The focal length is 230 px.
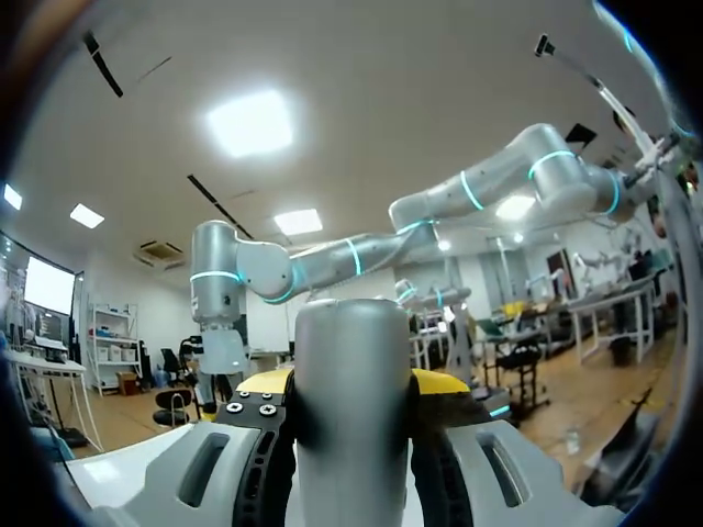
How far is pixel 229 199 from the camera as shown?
240.1cm

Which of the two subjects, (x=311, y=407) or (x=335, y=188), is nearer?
(x=311, y=407)

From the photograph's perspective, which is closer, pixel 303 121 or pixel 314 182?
pixel 303 121

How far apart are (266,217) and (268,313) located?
251.9 centimetres

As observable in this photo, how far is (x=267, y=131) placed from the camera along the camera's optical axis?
155.2 cm

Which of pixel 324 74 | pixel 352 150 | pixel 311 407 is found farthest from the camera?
pixel 352 150

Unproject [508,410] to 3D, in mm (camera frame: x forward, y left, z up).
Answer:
(1341, -1222, -1120)

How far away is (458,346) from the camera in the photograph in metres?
1.852

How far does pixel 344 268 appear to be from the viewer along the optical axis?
1.698 feet

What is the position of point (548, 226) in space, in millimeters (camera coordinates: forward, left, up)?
(3875, -4339, 1026)

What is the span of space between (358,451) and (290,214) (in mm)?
3187

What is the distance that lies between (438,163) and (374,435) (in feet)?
9.087

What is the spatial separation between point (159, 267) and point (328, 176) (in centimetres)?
417.3

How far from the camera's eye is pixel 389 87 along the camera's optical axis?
137.4cm

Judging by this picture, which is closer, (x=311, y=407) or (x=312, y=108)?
(x=311, y=407)

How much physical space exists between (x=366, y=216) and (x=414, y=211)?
2.935 m

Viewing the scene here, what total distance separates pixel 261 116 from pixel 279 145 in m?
0.372

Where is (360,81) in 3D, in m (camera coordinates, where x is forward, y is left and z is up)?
(1.312, -0.029, 1.425)

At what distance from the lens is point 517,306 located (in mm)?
3642

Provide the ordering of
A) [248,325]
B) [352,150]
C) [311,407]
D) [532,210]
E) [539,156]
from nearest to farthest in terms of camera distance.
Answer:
[311,407] < [539,156] < [352,150] < [532,210] < [248,325]

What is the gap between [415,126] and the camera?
71.19 inches

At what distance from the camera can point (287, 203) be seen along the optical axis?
2771 millimetres

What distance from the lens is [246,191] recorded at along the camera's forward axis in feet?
7.738
